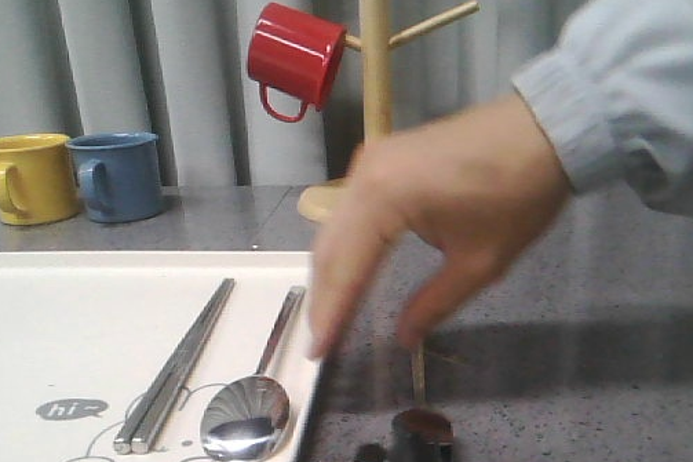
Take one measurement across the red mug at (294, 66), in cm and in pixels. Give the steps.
True size: about 7.3 cm
Edge pixels: (248, 51), (333, 79)
Size in pixels = sqrt((333 - 248)^2 + (79 - 51)^2) = 89 px
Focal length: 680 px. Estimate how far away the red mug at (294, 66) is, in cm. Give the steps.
Depth = focal length * true size / size in pixels = 680 * 7.3 / 89 = 55.8 cm
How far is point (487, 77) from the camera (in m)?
0.665
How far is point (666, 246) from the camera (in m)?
0.501
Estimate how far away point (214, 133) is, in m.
0.701
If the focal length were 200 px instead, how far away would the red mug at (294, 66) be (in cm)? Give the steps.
Depth = focal length * true size / size in pixels = 200 * 7.3 / 89 = 16.4 cm
